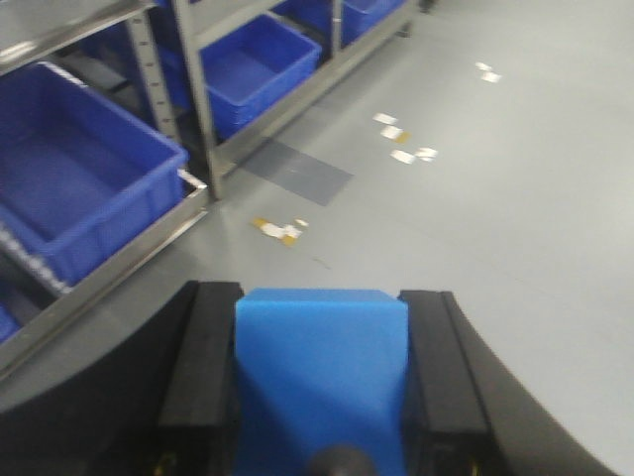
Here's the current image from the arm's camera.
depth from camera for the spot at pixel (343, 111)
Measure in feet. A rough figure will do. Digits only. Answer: 6
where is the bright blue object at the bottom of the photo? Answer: it's between the two dark gripper fingers.
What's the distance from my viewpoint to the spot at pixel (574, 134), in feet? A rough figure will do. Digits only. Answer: 6
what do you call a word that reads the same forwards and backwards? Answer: a palindrome
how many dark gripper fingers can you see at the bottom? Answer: two
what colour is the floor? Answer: the floor is grey.
